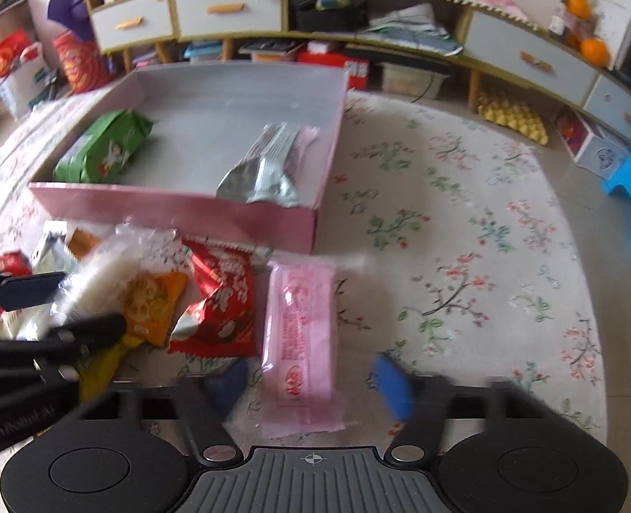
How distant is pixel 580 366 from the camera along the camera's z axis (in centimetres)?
15.9

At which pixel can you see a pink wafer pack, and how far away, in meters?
[301, 329], 0.152 meters

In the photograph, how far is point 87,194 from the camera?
18.3cm

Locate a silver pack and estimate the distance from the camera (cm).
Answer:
[267,166], 16.9 cm

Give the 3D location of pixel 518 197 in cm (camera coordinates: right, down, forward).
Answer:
(18.6, -5.8, 25.0)

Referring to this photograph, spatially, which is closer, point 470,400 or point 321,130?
point 470,400

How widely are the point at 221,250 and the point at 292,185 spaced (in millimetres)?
56

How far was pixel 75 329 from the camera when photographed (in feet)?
0.365

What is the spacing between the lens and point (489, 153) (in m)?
0.285

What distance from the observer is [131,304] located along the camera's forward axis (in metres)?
0.166

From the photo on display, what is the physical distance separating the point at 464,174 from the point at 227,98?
0.252m

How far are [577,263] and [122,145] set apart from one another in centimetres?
40.7

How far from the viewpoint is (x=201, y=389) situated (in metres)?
0.082

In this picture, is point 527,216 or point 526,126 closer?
point 527,216

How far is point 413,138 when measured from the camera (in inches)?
11.18

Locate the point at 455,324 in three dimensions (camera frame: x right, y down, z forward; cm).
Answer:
(8.6, 4.1, 18.1)

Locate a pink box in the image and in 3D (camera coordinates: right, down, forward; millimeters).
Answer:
(176,209), at (-87, -30, 187)

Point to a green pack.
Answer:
[103, 147]

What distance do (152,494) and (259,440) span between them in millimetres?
116

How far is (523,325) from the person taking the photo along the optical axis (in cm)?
18.0

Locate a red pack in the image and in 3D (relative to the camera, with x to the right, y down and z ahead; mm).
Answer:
(219,303), at (-47, 23, 151)

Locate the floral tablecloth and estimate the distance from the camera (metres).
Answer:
(463,265), 0.206 metres

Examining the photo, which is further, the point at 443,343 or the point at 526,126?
the point at 526,126
